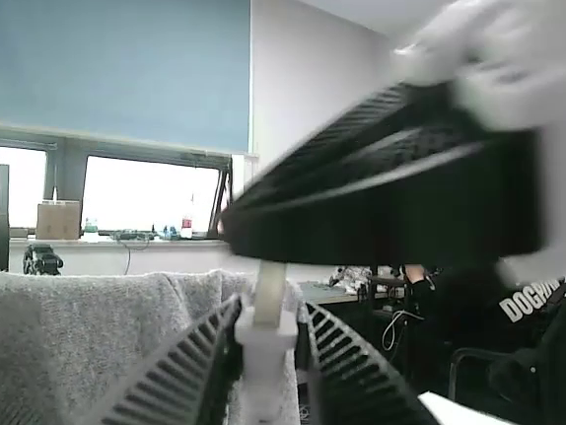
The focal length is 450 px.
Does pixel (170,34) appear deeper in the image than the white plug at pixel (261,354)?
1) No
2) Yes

2

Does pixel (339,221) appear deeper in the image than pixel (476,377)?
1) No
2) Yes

1

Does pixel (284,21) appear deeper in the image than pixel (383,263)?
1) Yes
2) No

1

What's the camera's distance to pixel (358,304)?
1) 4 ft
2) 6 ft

2

